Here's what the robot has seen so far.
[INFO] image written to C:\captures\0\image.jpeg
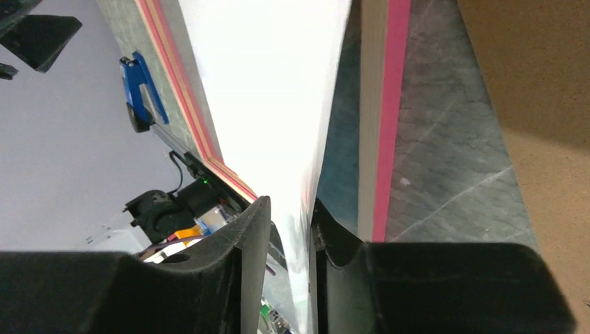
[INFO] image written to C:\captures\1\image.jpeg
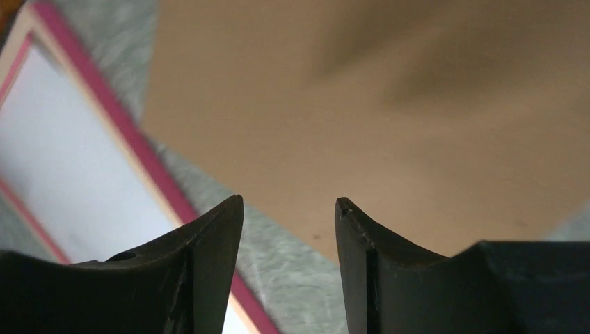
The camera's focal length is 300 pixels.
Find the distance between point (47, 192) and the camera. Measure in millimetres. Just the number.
425

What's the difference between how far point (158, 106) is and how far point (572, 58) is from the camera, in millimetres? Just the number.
123

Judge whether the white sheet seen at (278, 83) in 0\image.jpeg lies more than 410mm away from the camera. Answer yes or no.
No

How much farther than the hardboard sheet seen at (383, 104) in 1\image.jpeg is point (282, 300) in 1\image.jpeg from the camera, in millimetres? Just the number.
124

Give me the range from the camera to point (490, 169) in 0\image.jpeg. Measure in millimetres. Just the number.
157

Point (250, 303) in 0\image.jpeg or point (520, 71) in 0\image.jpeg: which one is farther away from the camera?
point (520, 71) in 0\image.jpeg

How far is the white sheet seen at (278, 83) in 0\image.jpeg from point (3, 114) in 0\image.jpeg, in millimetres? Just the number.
585

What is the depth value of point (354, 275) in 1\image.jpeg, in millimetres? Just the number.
100

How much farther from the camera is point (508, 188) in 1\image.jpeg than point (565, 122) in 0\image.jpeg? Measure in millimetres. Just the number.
62

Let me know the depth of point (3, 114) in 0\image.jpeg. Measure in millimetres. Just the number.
532

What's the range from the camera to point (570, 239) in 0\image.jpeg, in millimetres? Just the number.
144

